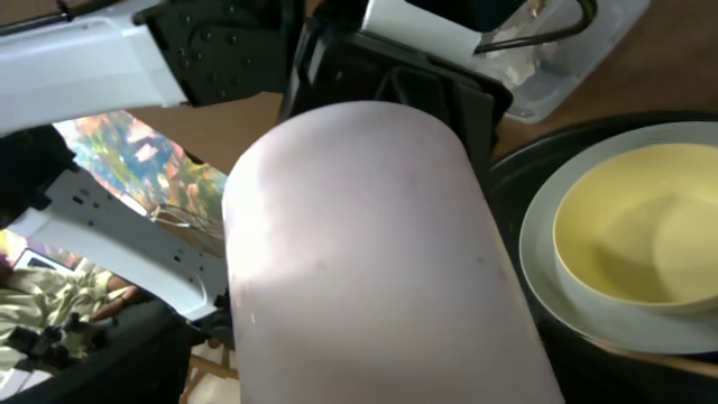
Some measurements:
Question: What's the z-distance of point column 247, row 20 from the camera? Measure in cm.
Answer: 20.1 cm.

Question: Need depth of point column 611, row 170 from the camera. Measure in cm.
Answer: 28.2 cm.

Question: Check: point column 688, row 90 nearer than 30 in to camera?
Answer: Yes.

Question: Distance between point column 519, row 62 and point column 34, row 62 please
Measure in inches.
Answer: 19.0 in.

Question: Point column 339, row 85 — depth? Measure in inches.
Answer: 5.5 in.

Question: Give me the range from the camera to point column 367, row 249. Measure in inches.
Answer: 2.9 in.

